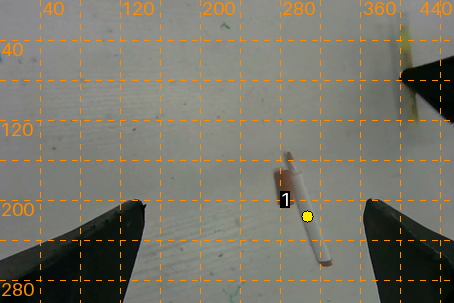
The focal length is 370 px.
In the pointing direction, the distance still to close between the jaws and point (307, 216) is 3.8 inches.
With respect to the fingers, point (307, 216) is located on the right.
